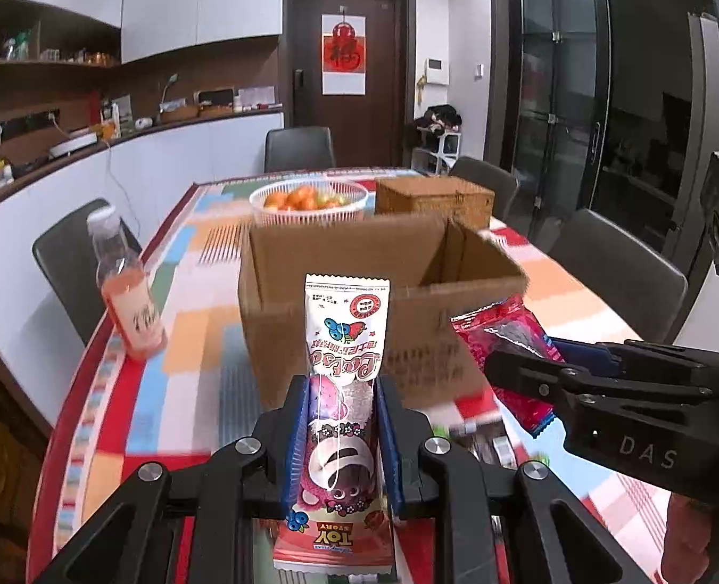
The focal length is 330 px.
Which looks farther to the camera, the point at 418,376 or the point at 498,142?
the point at 498,142

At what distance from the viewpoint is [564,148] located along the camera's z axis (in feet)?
4.471

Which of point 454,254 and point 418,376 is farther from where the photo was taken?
point 454,254

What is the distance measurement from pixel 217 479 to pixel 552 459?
324 millimetres

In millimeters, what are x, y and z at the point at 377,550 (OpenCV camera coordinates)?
(7, 86, 84)

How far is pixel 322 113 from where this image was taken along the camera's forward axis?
2202 millimetres

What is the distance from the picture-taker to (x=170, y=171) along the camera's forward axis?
1.696 meters

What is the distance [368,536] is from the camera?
0.088 m

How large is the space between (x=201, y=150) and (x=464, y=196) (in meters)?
1.700

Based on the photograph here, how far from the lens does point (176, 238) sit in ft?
2.147

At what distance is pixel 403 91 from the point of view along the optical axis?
7.046ft

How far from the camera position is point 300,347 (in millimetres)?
225

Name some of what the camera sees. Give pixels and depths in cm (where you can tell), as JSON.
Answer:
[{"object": "box", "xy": [388, 312]}, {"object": "white packet", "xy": [345, 365], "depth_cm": 12.3}]

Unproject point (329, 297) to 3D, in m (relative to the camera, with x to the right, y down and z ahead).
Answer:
(-0.011, 0.002, 0.124)

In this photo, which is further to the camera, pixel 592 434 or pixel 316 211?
pixel 316 211

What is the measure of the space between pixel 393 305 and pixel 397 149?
252.4 centimetres

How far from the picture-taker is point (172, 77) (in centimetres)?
155.2

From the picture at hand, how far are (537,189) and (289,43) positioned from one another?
195.0 cm
